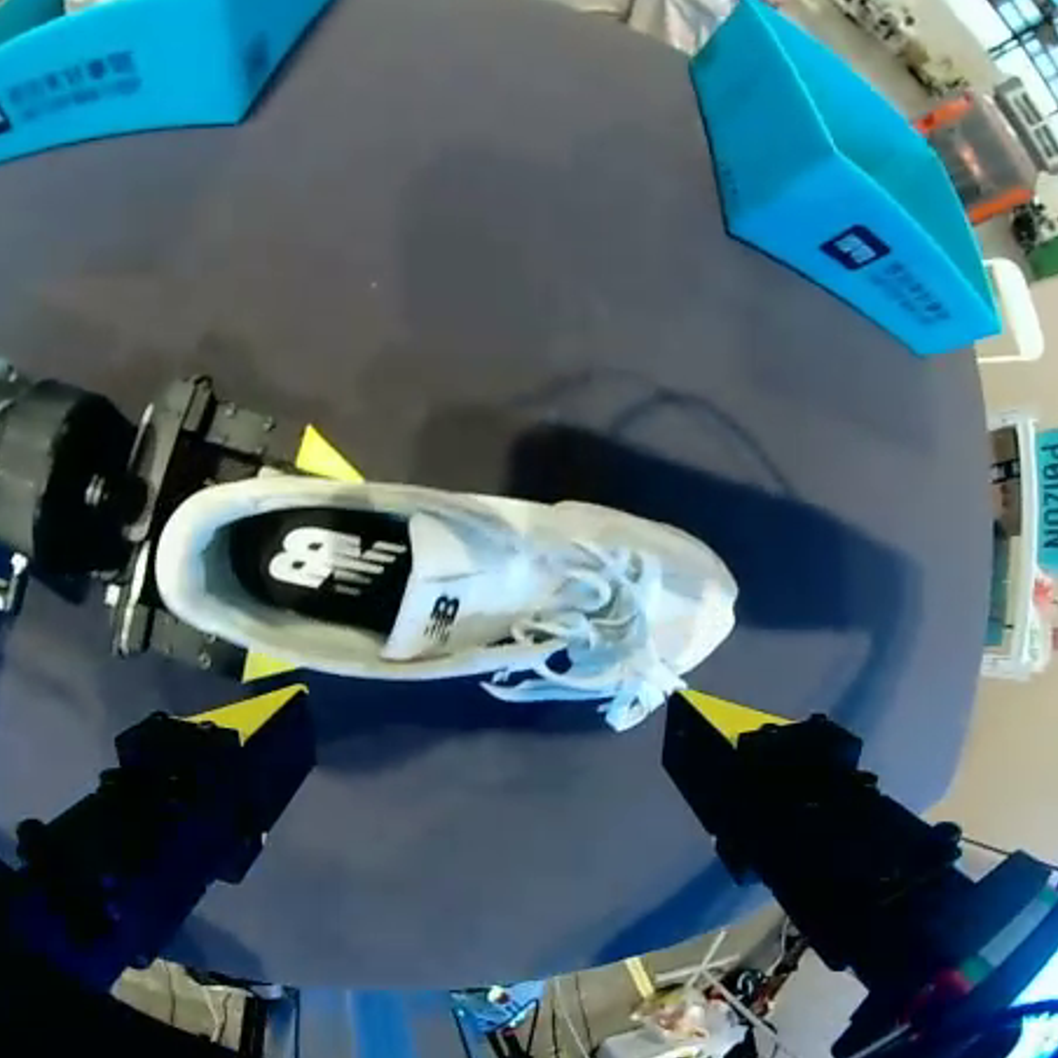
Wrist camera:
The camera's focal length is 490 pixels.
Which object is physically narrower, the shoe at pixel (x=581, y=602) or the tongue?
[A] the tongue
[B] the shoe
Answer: [A] the tongue
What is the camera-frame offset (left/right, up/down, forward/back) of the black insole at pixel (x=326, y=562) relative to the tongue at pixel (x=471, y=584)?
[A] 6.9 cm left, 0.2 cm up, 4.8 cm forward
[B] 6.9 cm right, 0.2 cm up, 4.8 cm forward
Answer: [A] 6.9 cm left, 0.2 cm up, 4.8 cm forward
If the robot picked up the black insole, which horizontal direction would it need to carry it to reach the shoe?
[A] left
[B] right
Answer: [B] right
